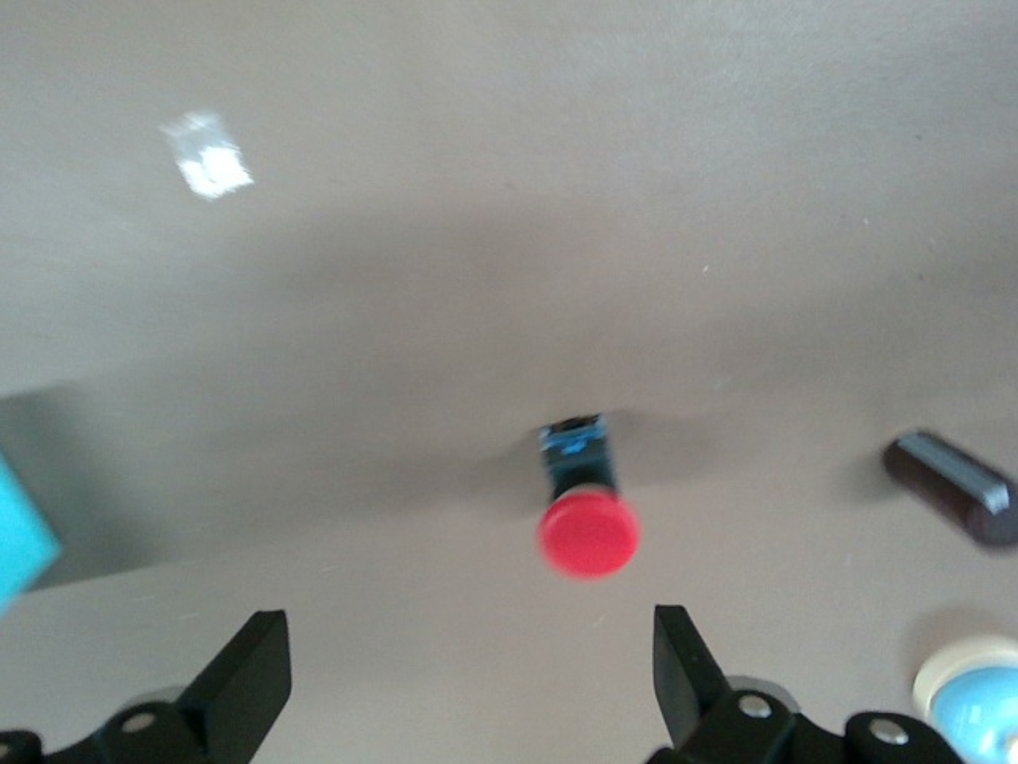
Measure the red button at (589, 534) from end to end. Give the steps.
Actual size: about 3.8 cm
Endpoints: (538, 534), (638, 534)
Size in pixels = 638 - 538 = 100 px
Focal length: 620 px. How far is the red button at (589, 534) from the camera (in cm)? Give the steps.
Depth = focal length * actual size / size in pixels = 620 * 3.8 / 100 = 23.6 cm
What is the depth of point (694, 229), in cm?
26.3
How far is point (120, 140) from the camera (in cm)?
25.9
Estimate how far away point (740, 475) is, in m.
0.306
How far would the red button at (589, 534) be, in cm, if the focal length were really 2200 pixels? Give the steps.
Depth = focal length * actual size / size in pixels = 2200 * 3.8 / 100 = 83.6 cm
